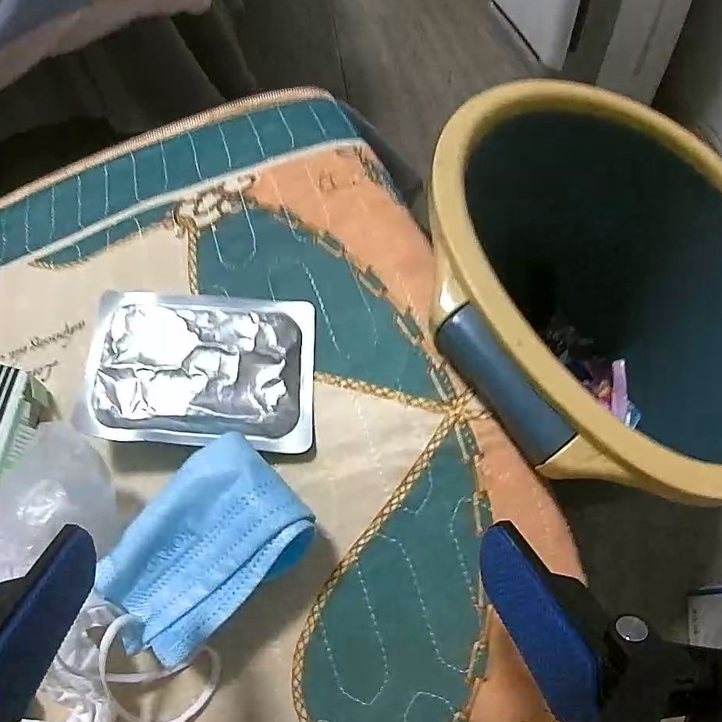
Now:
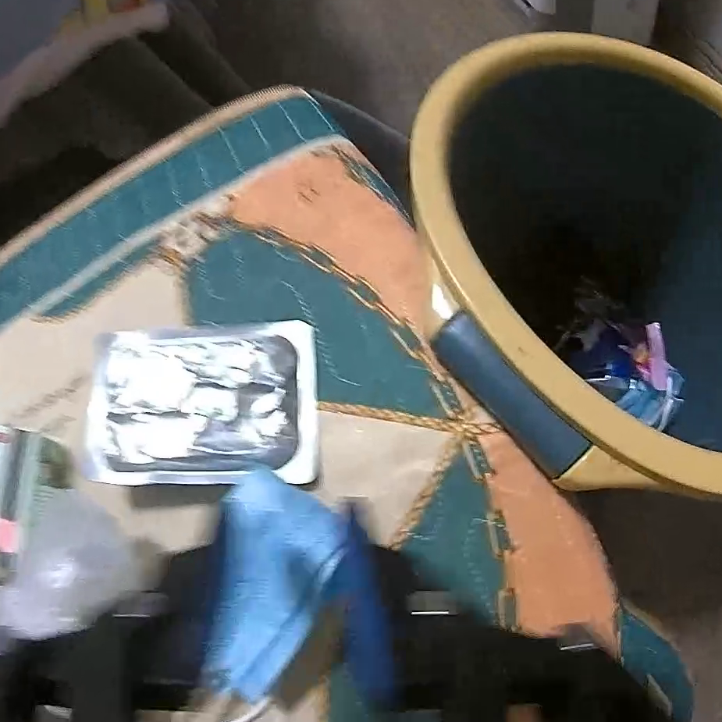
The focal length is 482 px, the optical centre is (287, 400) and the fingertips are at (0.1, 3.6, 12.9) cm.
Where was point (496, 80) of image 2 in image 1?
[516, 112]
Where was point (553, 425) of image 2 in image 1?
[542, 413]
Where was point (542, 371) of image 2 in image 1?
[536, 362]
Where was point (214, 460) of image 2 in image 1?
[212, 421]
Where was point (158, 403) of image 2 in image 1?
[156, 360]
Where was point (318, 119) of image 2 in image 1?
[342, 122]
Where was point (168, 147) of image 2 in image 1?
[193, 124]
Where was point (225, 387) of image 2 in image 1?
[228, 352]
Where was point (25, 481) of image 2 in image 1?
[5, 419]
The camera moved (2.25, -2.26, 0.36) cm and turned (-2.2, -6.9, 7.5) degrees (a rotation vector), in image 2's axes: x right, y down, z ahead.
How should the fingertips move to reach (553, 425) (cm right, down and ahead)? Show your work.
In image 1: (542, 413)
Lens distortion: too large to triangulate
Depth ≈ 13.9 cm
Right of the camera ≈ 8.7 cm
Down from the camera ≈ 0.8 cm
Offset = (right, down, depth) − fingertips = (8.7, 0.8, 13.9) − (0.1, 3.6, 12.9) = (8.6, -2.8, 1.0) cm
Would the fingertips close on that exact spot? no
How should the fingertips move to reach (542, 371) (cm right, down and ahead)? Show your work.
In image 1: (536, 362)
Lens distortion: too large to triangulate
Depth ≈ 14.0 cm
Right of the camera ≈ 8.2 cm
Down from the camera ≈ -0.9 cm
Offset = (right, down, depth) − fingertips = (8.2, -0.9, 14.0) − (0.1, 3.6, 12.9) = (8.1, -4.5, 1.1) cm
Would the fingertips close on that exact spot? no
